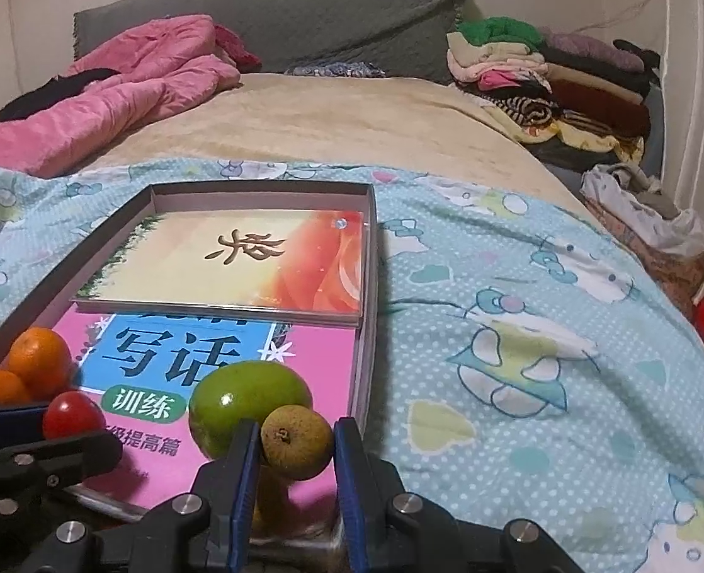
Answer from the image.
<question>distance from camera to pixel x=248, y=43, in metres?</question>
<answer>1.649 metres</answer>
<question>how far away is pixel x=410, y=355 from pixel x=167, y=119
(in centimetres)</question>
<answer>87.6 centimetres</answer>
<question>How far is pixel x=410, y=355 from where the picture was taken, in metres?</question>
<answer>0.211 metres</answer>
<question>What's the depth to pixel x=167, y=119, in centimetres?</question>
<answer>80.0 centimetres</answer>
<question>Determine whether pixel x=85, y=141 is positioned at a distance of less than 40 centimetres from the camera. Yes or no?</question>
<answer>no</answer>
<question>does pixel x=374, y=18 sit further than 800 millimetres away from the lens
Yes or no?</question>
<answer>yes</answer>
